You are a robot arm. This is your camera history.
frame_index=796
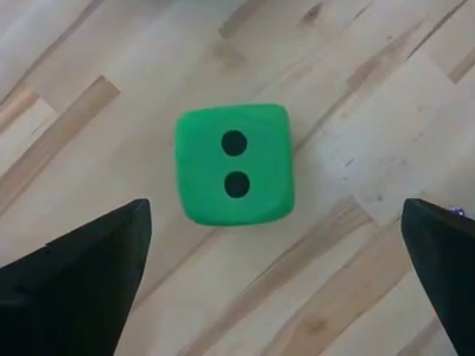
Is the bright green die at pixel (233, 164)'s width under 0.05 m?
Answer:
no
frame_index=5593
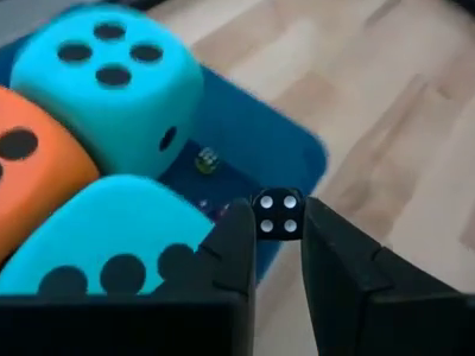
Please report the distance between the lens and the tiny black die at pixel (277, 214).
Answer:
0.10 m
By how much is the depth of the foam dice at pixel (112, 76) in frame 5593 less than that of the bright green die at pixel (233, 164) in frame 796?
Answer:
0.06 m
